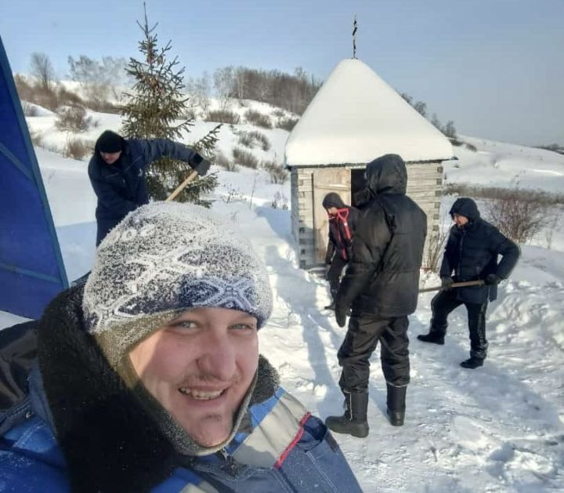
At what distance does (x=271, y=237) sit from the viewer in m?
9.35

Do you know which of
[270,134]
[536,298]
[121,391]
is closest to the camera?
[121,391]

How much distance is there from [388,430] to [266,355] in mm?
1548

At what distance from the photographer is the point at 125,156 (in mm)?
3875

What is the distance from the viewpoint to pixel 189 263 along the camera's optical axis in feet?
3.18

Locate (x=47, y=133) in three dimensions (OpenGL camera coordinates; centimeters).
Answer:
(-1509, 726, -2517)

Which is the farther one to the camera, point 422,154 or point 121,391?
point 422,154

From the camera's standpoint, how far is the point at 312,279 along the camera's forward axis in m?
7.28

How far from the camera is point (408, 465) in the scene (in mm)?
2801

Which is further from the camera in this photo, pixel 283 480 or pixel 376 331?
pixel 376 331

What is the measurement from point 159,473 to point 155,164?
19.5 feet

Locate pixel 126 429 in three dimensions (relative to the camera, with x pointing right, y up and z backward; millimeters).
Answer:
(-315, -371, -792)

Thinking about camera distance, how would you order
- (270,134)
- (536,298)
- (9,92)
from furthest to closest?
1. (270,134)
2. (536,298)
3. (9,92)

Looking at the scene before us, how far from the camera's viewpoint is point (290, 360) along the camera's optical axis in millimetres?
4348

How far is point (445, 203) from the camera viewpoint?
65.9ft

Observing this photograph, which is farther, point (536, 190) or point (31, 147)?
point (536, 190)

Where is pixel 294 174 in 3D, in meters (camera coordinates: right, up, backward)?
(0.25, 1.49, -8.11)

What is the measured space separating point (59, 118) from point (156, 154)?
2931 centimetres

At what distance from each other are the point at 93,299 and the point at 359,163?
6.84 meters

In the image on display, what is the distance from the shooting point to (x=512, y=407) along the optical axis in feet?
11.6

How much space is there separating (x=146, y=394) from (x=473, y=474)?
108 inches

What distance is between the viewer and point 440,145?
7406 millimetres

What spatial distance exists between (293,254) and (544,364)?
488 centimetres
